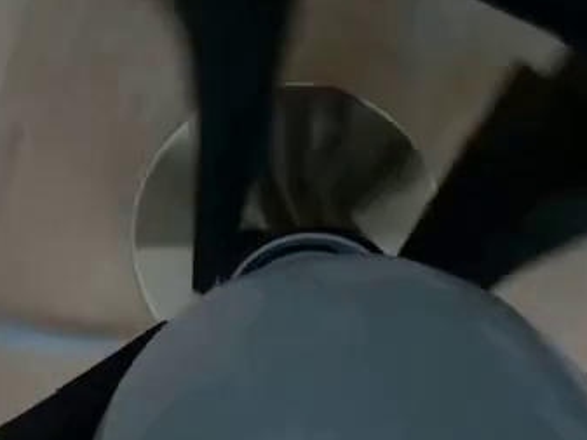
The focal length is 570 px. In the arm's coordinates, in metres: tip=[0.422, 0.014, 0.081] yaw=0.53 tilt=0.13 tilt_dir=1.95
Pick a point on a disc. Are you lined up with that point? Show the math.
Disc: pixel (276, 188)
Going straight down, the gripper lands at: (290, 241)
Error right in the image: about -0.005 m
Error up in the image: about 0.018 m
Image right, in the arm's axes = (cos(yaw), sin(yaw)) = (cos(0.53), sin(0.53)) = (0.863, 0.506)
Image up, in the arm's axes = (-sin(yaw), cos(yaw)) = (-0.506, 0.863)
Move = error right * image right + error up * image up = -0.005 * (0.863, 0.506) + 0.018 * (-0.506, 0.863) = (-0.013, 0.013) m
Goal = tip + move = (0.422, 0.014) + (-0.013, 0.013) = (0.409, 0.027) m
Length of the move = sqrt((-0.013)^2 + 0.013^2) = 0.018 m
Lined up (within 0.02 m)? 0.018 < 0.02, so yes
